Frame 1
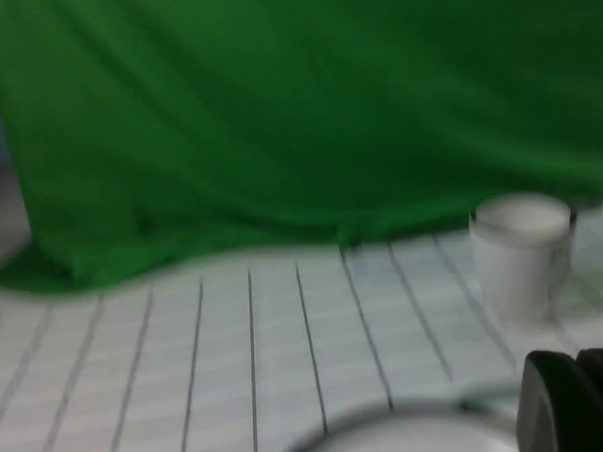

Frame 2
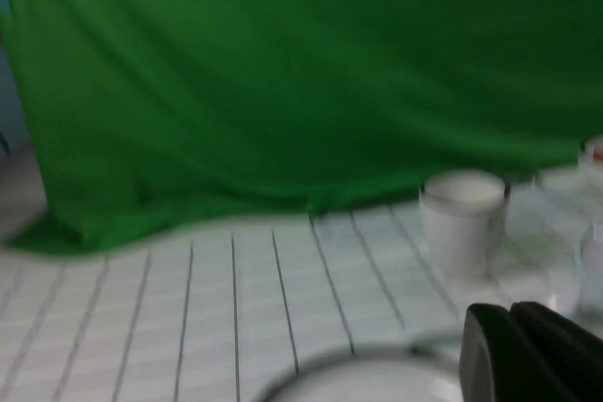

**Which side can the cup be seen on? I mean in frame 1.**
Right

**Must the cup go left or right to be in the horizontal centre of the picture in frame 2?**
Left

